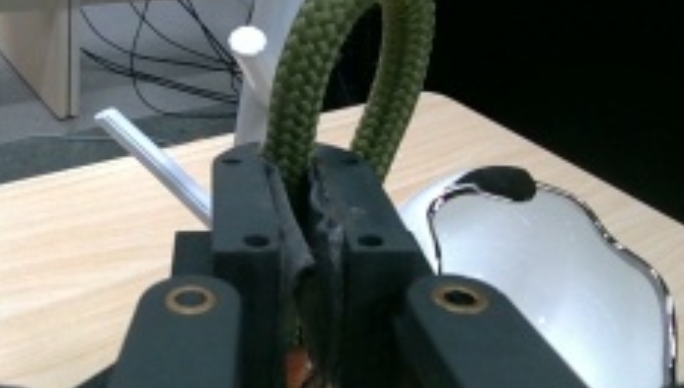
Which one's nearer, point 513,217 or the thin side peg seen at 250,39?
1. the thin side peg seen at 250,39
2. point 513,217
1
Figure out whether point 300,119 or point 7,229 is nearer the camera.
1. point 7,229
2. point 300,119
2
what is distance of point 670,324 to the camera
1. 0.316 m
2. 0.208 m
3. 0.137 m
1
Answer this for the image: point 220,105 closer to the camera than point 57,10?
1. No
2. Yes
1
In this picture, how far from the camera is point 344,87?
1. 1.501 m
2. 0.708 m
1
